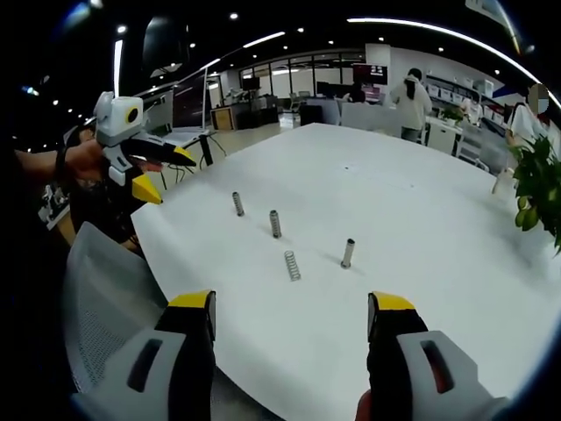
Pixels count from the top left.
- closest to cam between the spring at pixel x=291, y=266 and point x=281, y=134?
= spring at pixel x=291, y=266
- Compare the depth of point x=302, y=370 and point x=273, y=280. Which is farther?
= point x=273, y=280
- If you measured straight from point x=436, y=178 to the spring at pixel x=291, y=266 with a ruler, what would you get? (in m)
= 0.592
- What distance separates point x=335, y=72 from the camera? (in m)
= 4.498
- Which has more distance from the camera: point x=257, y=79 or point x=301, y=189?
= point x=257, y=79
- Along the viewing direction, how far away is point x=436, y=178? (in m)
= 0.493
